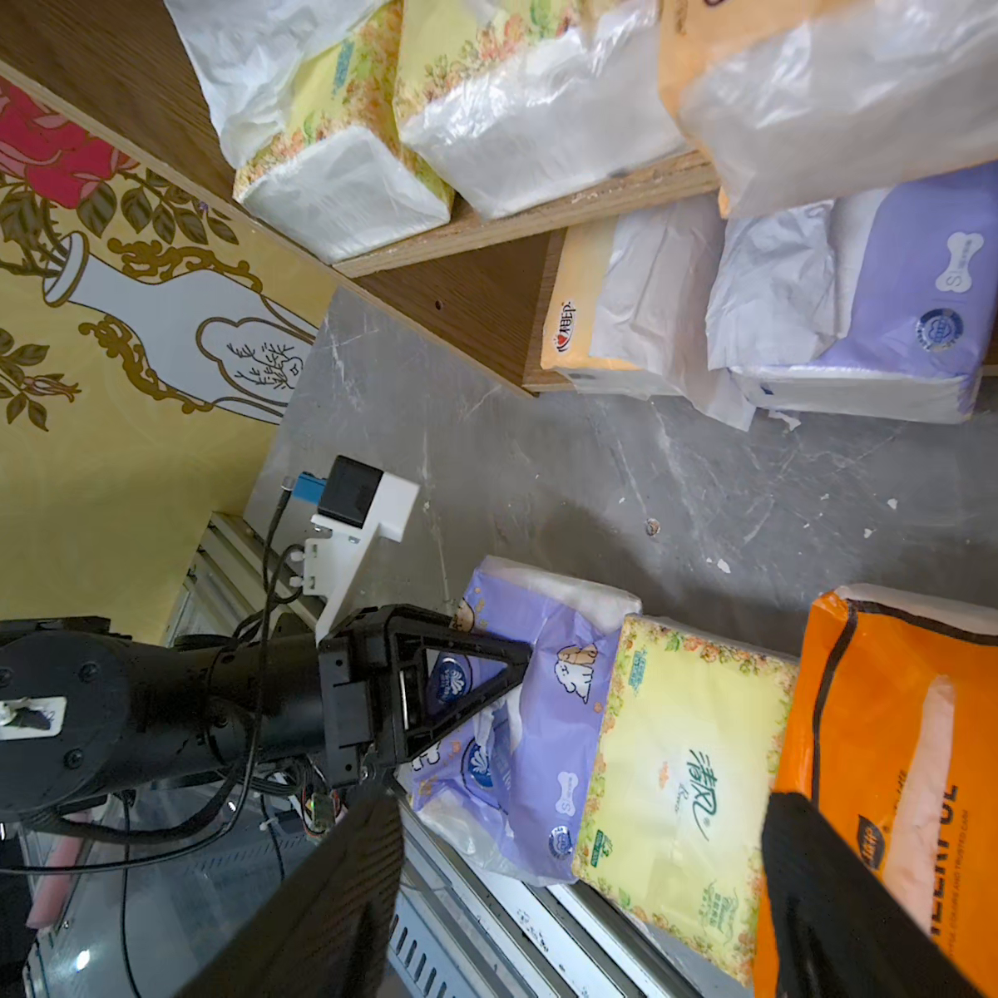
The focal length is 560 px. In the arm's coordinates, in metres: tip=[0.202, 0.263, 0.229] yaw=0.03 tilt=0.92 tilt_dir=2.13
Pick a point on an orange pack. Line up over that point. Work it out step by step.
Orange pack: at (968, 778)
Where the gripper would land: (788, 748)
Error right in the picture ≈ 0.056 m
Error up in the picture ≈ -0.005 m
Picture right, in the arm's axes = (cos(yaw), sin(yaw)) = (cos(0.03), sin(0.03)) = (1.000, 0.030)
Picture up, in the arm's axes = (-sin(yaw), cos(yaw)) = (-0.030, 1.000)
Move = error right · picture right + error up · picture up = 0.056 · (1.000, 0.030) + (-0.005) · (-0.030, 1.000) = (0.056, -0.003) m
Goal = tip + move = (0.202, 0.263) + (0.056, -0.003) = (0.258, 0.260) m
Distance to move = √(0.056² + (-0.003)²) = 0.056 m
Lined up already (within 0.02 m)? 0.056 ≥ 0.02, so no
